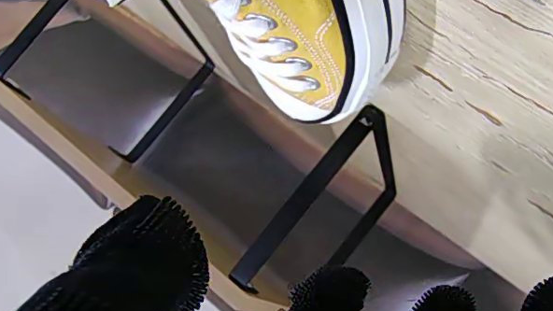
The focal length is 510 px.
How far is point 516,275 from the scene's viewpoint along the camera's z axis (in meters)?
0.43

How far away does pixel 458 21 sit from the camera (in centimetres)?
19.9

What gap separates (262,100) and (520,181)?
0.39 metres

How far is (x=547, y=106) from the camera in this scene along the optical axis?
0.20 metres

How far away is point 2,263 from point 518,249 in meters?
0.57

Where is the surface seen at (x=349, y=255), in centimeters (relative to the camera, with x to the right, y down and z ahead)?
(7.6, 10.3, 51.2)

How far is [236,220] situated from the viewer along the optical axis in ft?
1.96

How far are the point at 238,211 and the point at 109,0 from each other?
30.4 centimetres

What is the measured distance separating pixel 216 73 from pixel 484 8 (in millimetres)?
512

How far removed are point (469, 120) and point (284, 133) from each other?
36.9 centimetres

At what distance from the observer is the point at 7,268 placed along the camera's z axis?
62.5cm

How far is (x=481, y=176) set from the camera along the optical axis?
307mm

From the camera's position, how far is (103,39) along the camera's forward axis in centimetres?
74.7

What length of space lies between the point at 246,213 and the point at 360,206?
134 mm

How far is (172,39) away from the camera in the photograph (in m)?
0.70

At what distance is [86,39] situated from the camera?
29.69 inches

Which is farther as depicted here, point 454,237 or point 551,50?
point 454,237

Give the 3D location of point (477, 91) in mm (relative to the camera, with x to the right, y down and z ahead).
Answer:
(92, -29, 229)

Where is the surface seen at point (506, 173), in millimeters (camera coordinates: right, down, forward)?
(130, 10, 276)
